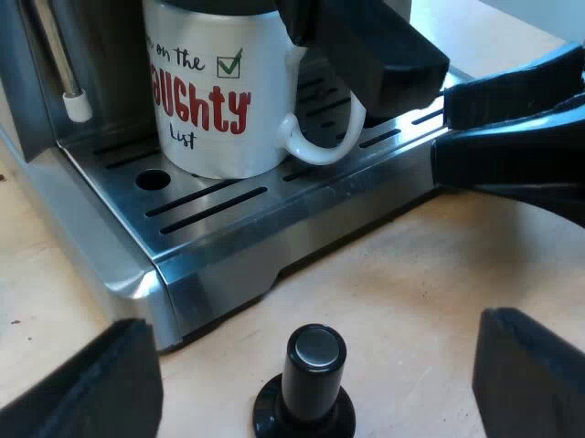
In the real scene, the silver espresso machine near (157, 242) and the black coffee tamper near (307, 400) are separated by 4 inches, point to point.
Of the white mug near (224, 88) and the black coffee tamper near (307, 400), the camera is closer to the black coffee tamper.
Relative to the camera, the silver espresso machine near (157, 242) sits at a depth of 11 inches.
